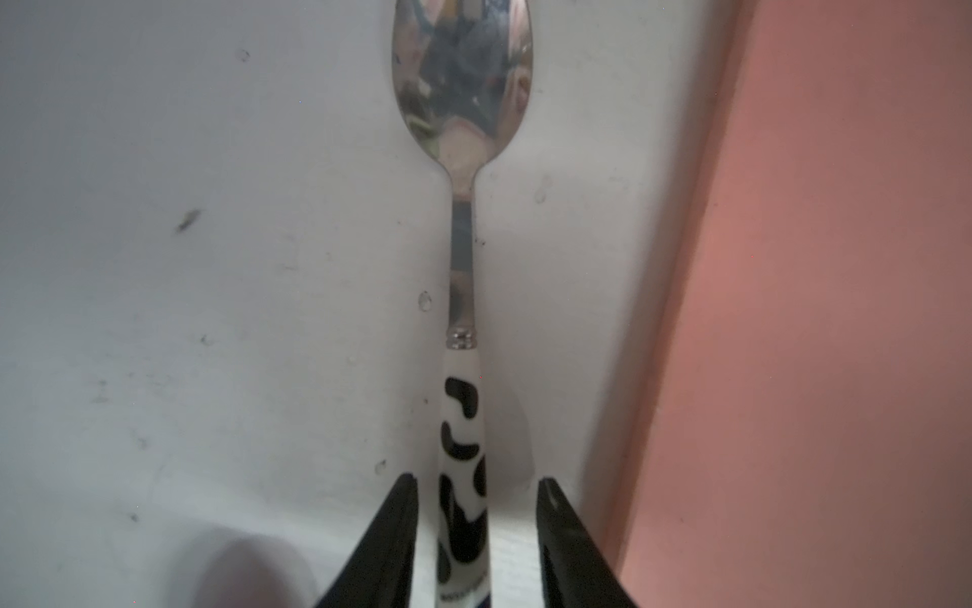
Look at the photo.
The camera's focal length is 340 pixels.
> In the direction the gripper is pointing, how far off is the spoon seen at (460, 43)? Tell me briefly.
The axial distance from the jaws to the spoon seen at (460, 43) is 5 cm.
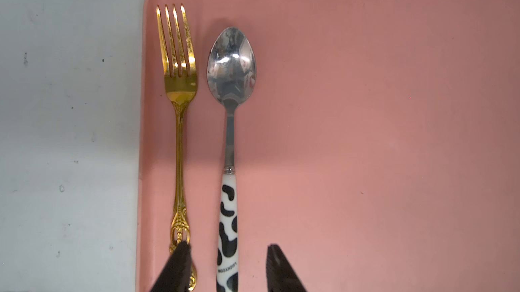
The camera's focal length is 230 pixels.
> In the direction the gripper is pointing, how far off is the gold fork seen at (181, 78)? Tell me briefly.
The axial distance from the jaws to the gold fork seen at (181, 78) is 11 cm.
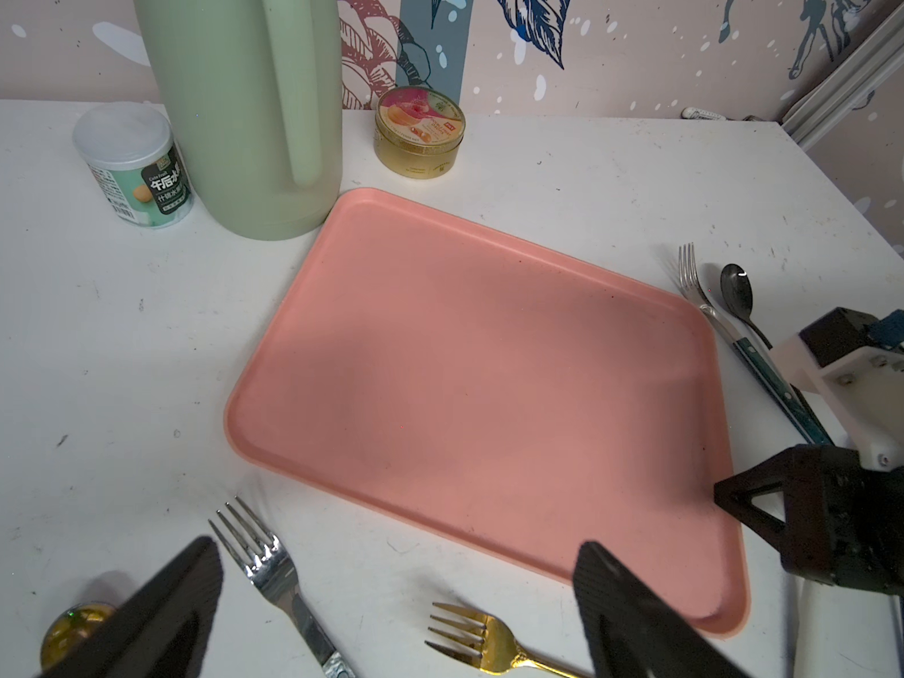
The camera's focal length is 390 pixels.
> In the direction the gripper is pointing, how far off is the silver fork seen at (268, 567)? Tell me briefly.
The axial distance from the jaws to the silver fork seen at (268, 567) is 9 cm.
